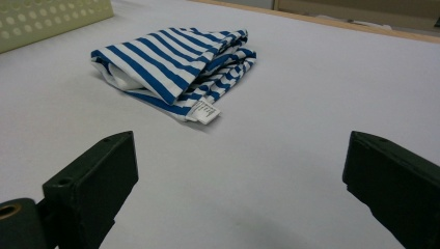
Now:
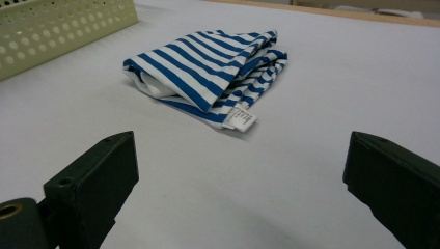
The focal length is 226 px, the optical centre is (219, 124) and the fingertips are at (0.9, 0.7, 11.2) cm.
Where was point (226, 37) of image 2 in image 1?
[198, 34]
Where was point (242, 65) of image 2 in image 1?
[209, 61]
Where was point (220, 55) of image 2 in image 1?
[190, 51]
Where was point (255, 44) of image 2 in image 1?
[224, 41]
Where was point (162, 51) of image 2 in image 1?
[131, 44]
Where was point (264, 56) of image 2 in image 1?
[233, 54]
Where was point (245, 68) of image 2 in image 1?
[212, 64]
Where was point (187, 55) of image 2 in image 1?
[156, 49]
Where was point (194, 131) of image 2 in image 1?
[158, 123]
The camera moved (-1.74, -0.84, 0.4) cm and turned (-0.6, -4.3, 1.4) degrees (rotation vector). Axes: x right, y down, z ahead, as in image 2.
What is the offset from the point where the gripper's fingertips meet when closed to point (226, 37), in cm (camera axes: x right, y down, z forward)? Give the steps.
In image 1: (198, 34)
Lens distortion: small
With the camera's turn undone = (198, 34) rotated by (0.6, 4.3, -1.4) degrees = (213, 32)
Shift in x = 213 - 226 = -13 px
Pixels from centre = 213 - 219 = -6 px
Depth = (focal length × move right - pixels from centre × move ahead) / shift = (226 × (-1.74) - (-6) × 0.4) / (-13) = (-393.24 - (-2.4)) / (-13) = -390.84 / (-13) = 30.1 cm
Right of the camera = (x - centre x) × depth / focal length = (226 - 219) × 30.1 / 226 = 0.9 cm
Down from the camera = (y - centre y) × depth / focal length = (37 - 124) × 30.1 / 226 = -11.6 cm
From the fingertips = (right, down, depth) - fingertips = (0.9, -11.6, 30.1) - (0.9, 0.7, 11.2) = (0.0, -12.3, 18.9) cm
Is that point where the fingertips would close? no
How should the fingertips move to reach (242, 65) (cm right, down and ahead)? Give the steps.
In image 1: (209, 61)
Lens distortion: small
With the camera's turn undone = (209, 61) rotated by (0.6, 4.3, -1.4) degrees = (224, 59)
Shift in x = 224 - 242 = -18 px
Pixels from centre = 224 - 219 = 5 px
Depth = (focal length × move right - pixels from centre × move ahead) / shift = (226 × (-1.74) - 5 × 0.4) / (-18) = (-393.24 - 2) / (-18) = -395.24 / (-18) = 22.0 cm
Right of the camera = (x - centre x) × depth / focal length = (242 - 219) × 22.0 / 226 = 2.2 cm
Down from the camera = (y - centre y) × depth / focal length = (65 - 124) × 22.0 / 226 = -5.7 cm
From the fingertips = (right, down, depth) - fingertips = (2.2, -5.7, 22.0) - (0.9, 0.7, 11.2) = (1.3, -6.4, 10.8) cm
Is that point where the fingertips would close? no
